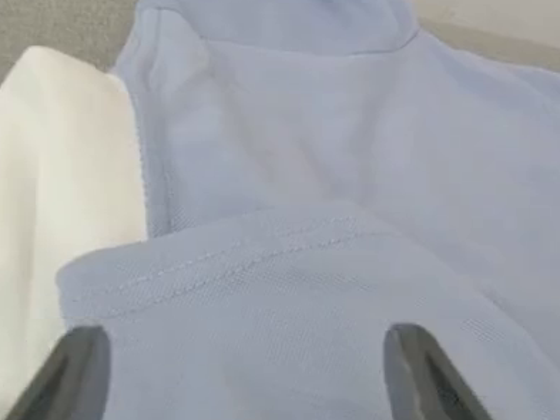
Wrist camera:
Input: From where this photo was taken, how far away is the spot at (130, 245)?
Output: 7.7 inches
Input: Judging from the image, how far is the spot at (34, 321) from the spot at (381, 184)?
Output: 5.5 inches
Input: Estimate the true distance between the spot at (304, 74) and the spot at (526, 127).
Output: 4.3 inches
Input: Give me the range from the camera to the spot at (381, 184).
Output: 10.7 inches
